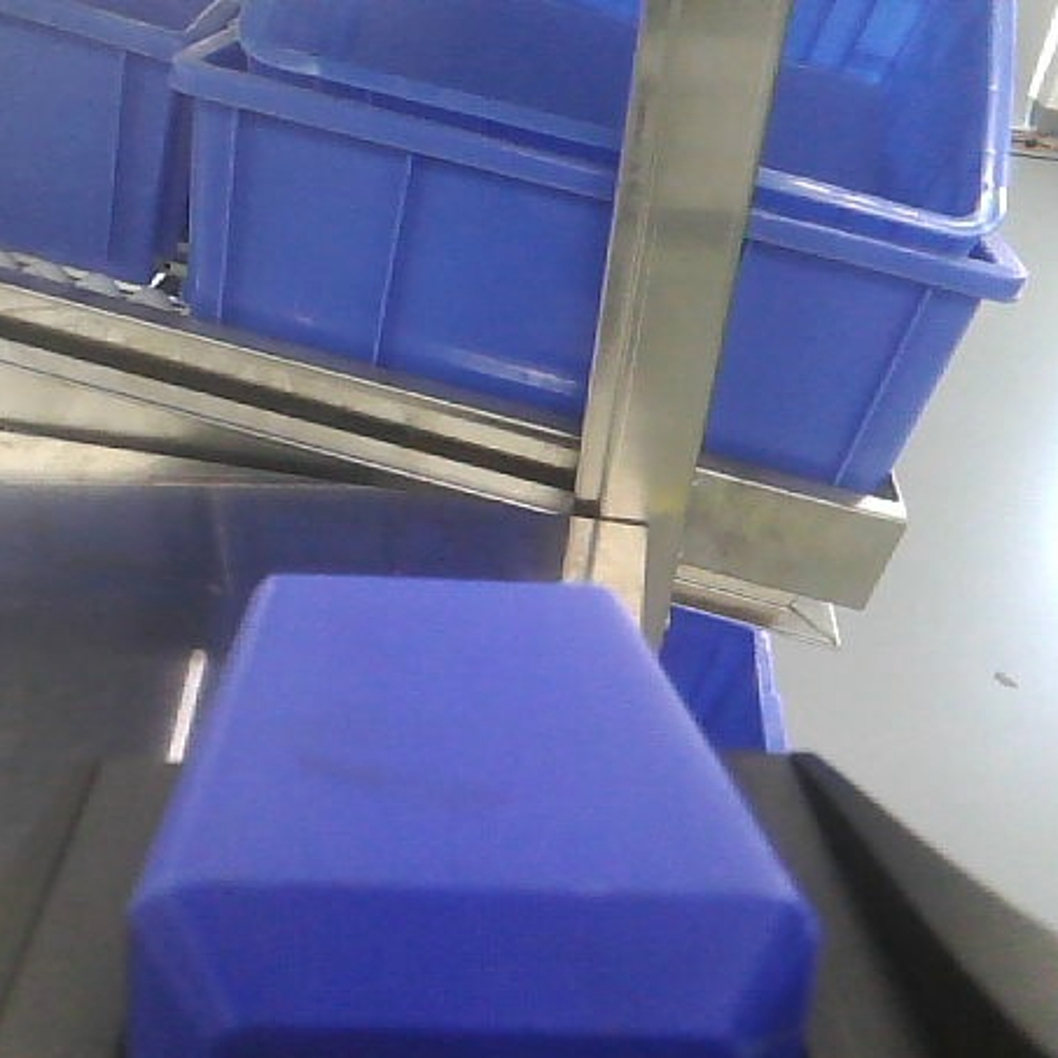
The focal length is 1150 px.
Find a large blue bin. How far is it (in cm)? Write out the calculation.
Position in the image: (461, 876)
Endpoints: (152, 848), (769, 848)
Apparent span = 769 - 152 = 617 px
Real span ≈ 3.9 cm
Depth = focal length × real span / apparent span = 1150 × 3.9 / 617 = 7.3 cm
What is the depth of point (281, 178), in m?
0.659
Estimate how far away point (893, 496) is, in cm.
69.2
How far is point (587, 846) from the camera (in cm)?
7.4
